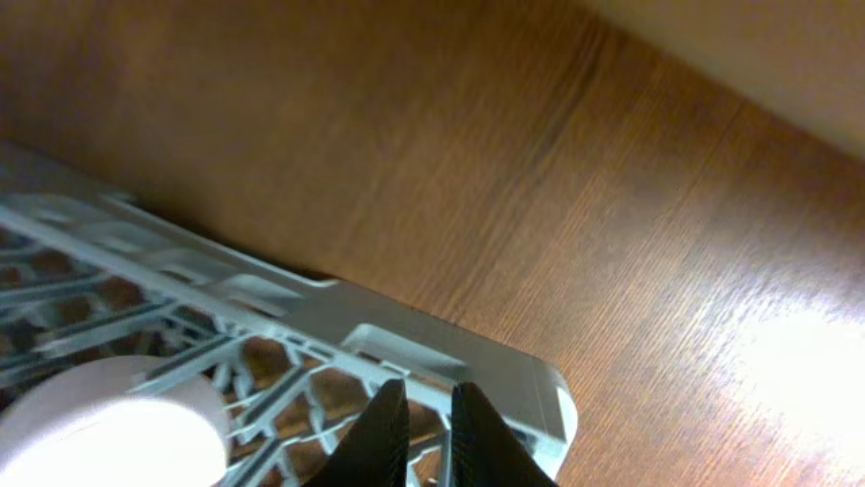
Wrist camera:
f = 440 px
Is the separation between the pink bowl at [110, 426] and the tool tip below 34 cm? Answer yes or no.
yes
